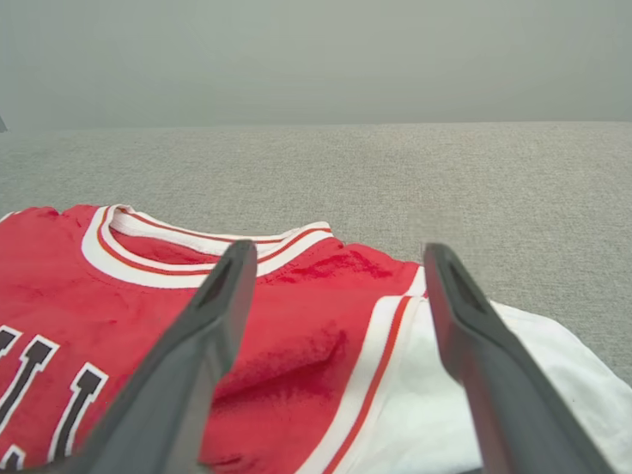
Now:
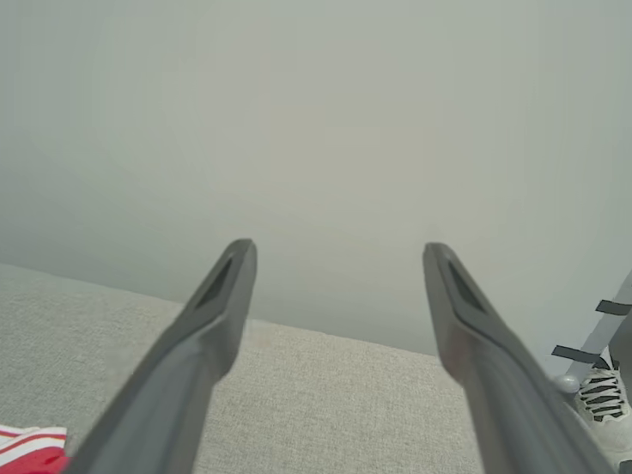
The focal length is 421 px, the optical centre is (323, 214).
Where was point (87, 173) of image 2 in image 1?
[175, 49]
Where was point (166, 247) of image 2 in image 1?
[263, 108]
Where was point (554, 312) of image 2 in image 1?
out of view
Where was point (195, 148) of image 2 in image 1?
out of view
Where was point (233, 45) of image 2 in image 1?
out of view
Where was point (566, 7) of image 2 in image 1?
out of view
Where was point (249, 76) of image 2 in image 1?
out of view
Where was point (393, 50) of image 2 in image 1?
out of view
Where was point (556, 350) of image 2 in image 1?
out of view
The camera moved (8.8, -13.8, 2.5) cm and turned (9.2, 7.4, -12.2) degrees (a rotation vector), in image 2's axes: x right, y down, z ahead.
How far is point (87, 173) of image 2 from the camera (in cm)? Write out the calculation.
Same point in image 1: (175, 49)
Lens distortion: small
Corrected for the turn = (175, 49) rotated by (-9.2, -7.4, 12.2) degrees = (153, 84)
Shift in y = 84 - 173 = -89 px
Pixels from centre = 84 - 214 = -130 px
Depth = (focal length * move down - pixels from centre * move ahead) / shift = (421 * (-13.8) - (-130) * 2.5) / (-89) = (-5809.8 - (-325)) / (-89) = -5484.8 / (-89) = 61.6 cm
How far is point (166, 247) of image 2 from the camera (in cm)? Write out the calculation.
Same point in image 1: (263, 108)
Lens distortion: small
Corrected for the turn = (263, 108) rotated by (-9.2, -7.4, 12.2) degrees = (226, 160)
Shift in y = 160 - 247 = -87 px
Pixels from centre = 160 - 214 = -54 px
Depth = (focal length * move down - pixels from centre * move ahead) / shift = (421 * (-13.8) - (-54) * 2.5) / (-87) = (-5809.8 - (-135)) / (-87) = -5674.8 / (-87) = 65.2 cm
